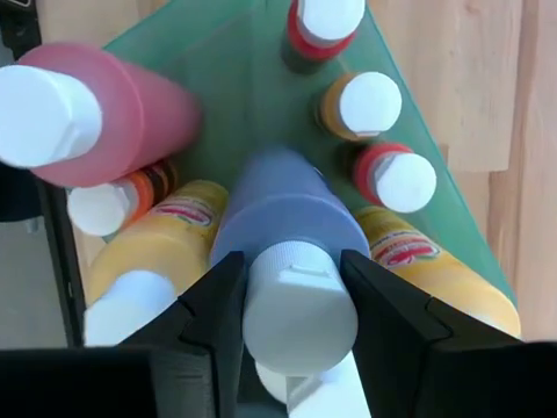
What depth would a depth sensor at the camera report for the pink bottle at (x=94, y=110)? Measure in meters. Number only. 0.115
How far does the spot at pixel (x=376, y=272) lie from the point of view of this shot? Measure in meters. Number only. 0.091
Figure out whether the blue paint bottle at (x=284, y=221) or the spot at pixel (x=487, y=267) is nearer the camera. blue paint bottle at (x=284, y=221)
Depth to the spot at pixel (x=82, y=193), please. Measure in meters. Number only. 0.167
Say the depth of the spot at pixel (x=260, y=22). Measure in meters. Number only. 0.247
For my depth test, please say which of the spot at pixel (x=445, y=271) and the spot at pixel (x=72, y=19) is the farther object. spot at pixel (x=72, y=19)
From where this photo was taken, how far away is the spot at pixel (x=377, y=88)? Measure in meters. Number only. 0.162
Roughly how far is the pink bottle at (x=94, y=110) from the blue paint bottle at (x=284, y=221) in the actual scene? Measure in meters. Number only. 0.069
